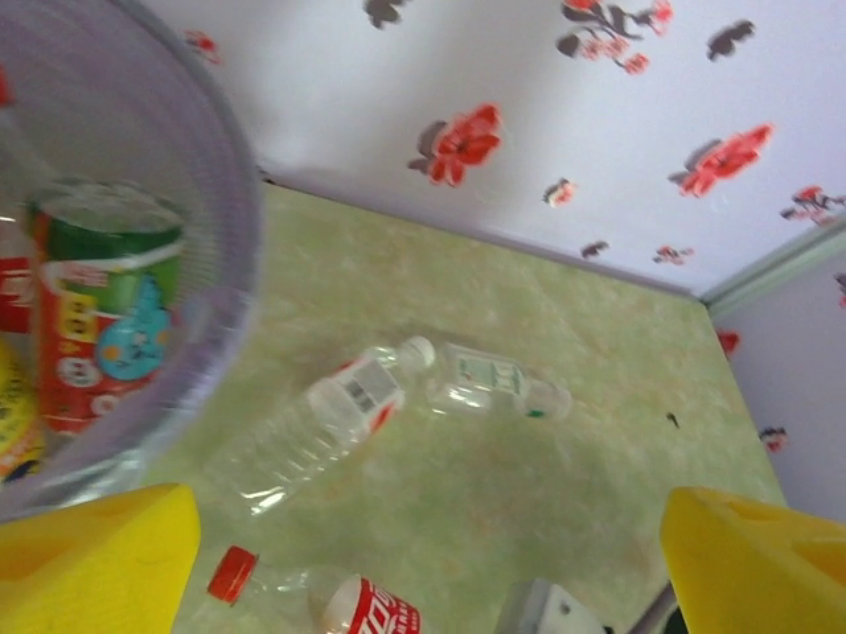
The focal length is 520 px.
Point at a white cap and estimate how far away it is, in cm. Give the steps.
Position in the image: (547, 399)
Endpoints: (544, 418), (550, 382)
Apparent size = sqrt((550 - 544)^2 + (418 - 382)^2) = 36 px
Actual size ≈ 3.8 cm
Depth = focal length * actual size / apparent size = 520 * 3.8 / 36 = 54.9 cm
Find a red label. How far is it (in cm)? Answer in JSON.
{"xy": [16, 278], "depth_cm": 25.4}
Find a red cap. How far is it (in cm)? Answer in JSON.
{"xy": [239, 562], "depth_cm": 31.8}
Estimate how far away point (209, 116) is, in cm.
21.2
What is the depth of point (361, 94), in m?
0.507
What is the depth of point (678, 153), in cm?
62.0
